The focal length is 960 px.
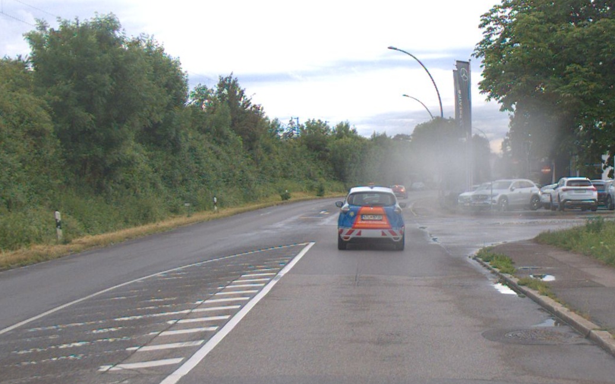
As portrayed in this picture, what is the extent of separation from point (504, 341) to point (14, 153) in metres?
28.1

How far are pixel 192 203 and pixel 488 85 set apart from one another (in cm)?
2775

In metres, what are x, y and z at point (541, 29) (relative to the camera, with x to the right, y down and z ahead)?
(6.65, -4.43, 26.92)

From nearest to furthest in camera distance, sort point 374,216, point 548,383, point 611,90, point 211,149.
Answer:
1. point 548,383
2. point 374,216
3. point 611,90
4. point 211,149

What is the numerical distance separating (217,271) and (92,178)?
2635cm

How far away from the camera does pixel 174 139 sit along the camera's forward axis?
189 feet

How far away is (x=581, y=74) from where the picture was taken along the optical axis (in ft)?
83.7

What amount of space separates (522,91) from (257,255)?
29.9ft

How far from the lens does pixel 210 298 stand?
13.3 m

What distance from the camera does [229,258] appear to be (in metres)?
21.1

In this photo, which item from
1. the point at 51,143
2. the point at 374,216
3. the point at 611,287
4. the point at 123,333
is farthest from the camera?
the point at 51,143

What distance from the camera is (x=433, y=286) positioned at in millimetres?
15083

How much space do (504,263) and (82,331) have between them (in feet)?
31.0

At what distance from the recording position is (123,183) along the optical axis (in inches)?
1810

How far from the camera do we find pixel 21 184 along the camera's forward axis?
109 ft

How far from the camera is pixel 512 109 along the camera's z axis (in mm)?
29997

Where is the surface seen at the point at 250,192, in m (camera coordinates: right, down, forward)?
(-4.33, 0.05, 74.51)

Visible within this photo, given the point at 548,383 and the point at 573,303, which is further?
the point at 573,303

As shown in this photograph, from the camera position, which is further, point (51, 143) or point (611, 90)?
point (51, 143)

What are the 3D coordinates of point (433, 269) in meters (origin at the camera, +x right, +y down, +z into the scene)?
(2.36, 1.39, 17.81)

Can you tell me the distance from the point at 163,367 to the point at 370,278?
8.51m

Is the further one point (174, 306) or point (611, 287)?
point (611, 287)

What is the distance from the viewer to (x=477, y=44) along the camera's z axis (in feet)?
96.6
